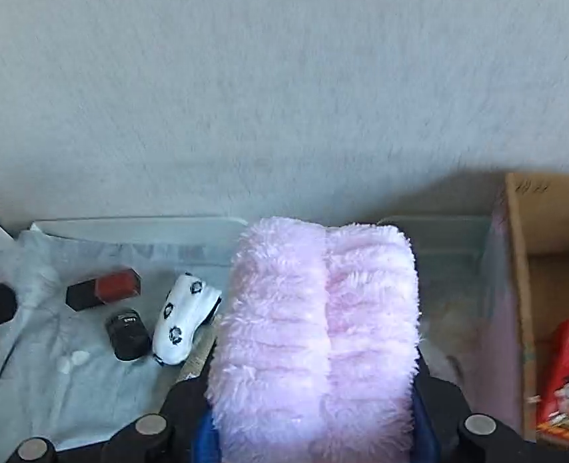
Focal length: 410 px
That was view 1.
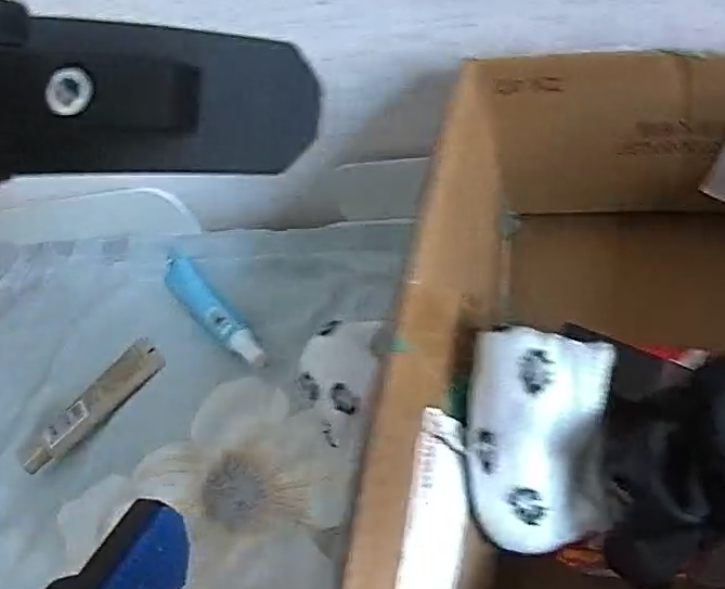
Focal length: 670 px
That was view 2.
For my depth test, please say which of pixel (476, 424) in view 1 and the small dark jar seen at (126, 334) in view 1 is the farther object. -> small dark jar seen at (126, 334) in view 1
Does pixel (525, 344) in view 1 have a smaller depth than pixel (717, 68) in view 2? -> Yes
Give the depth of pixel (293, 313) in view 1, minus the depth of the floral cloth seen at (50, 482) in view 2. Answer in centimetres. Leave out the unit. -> -23.1
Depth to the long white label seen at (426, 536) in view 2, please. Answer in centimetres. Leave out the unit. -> 18.9
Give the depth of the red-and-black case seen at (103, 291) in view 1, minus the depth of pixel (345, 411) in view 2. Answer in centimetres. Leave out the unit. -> 5.1
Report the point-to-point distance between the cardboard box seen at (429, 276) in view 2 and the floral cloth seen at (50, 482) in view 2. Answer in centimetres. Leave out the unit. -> 25.6
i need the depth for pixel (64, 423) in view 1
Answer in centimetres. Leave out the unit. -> 31.9
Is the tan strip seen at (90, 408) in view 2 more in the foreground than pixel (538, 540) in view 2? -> No
